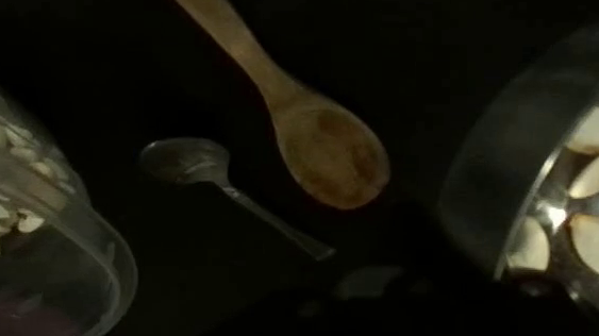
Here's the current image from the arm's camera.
**Question:** Could you estimate how far the surface at column 451, row 234 is from the camera? Roughly is fine. Don't use digits.
**Answer:** Sixteen centimetres

**Question:** Depth reading at the surface at column 426, row 172? Roughly is fine. Don't use digits.
**Answer:** Forty-five centimetres

**Question:** Checking: how far is the surface at column 311, row 228 from my camera right now? Roughly is fine. Don't use digits.
**Answer:** Forty-six centimetres

**Question:** What's the camera's distance to the surface at column 242, row 66? Roughly is fine. Don't use digits.
**Answer:** Thirty-six centimetres

**Question:** Is the surface at column 61, row 255 farther from the camera than the surface at column 308, row 113, or is it the other way around?
**Answer:** The surface at column 308, row 113

**Question:** Depth estimate for the surface at column 350, row 77, please. Roughly is fine. Don't use digits.
**Answer:** Thirty-eight centimetres

